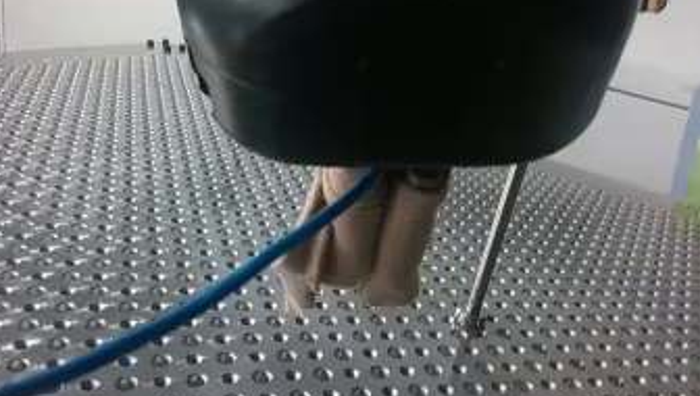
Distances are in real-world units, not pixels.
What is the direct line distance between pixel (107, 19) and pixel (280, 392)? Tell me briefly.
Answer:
Pixel (107, 19) and pixel (280, 392) sit about 148.4 cm from each other.
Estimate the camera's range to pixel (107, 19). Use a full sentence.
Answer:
In this image, the depth of pixel (107, 19) is roughly 154.5 cm.
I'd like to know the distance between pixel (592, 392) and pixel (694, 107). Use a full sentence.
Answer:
The actual distance between pixel (592, 392) and pixel (694, 107) is close to 77.8 cm.
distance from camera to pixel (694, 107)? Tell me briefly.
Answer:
By my estimate, pixel (694, 107) is 94.9 cm from the camera.
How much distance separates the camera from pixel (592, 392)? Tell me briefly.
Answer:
Along the camera's viewing axis, pixel (592, 392) is 31.3 cm out.
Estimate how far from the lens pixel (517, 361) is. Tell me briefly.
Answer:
Pixel (517, 361) has a depth from the camera of 32.6 cm.
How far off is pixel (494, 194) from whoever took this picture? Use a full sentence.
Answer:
Relative to the camera, pixel (494, 194) sits at a depth of 55.6 cm.
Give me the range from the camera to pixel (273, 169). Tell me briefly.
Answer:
Measured from the camera, pixel (273, 169) is 51.7 cm away.
